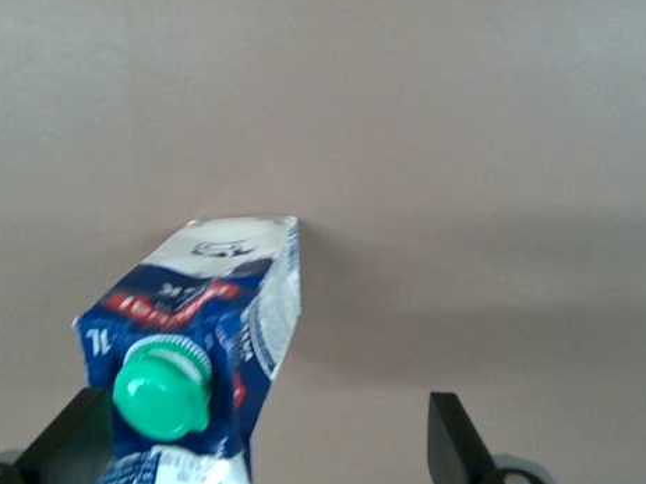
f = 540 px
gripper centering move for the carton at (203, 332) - Left by 2.7 centimeters; up by 1.2 centimeters.
